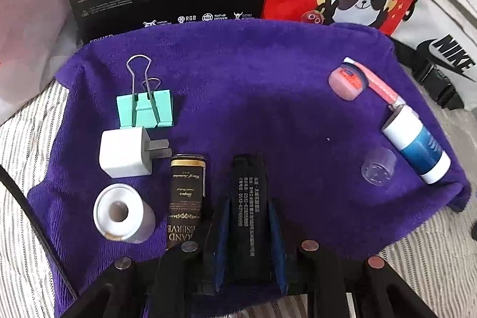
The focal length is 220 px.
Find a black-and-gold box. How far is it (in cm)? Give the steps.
Position in the image: (184, 197)
Edge pixels: (169, 201), (203, 203)
Size in the image = √((203 − 169)² + (203 − 201)²) = 34 px
Physical size ≈ 2.0 cm
Distance = focal length × physical size / size in the image = 220 × 2.0 / 34 = 12.9 cm
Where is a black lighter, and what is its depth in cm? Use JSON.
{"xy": [248, 186], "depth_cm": 12.2}
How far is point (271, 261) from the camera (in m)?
0.097
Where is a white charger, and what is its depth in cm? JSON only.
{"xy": [127, 152], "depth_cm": 11.3}
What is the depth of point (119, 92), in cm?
15.5
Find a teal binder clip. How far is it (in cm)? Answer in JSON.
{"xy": [145, 108], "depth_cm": 14.1}
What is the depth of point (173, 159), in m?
0.133
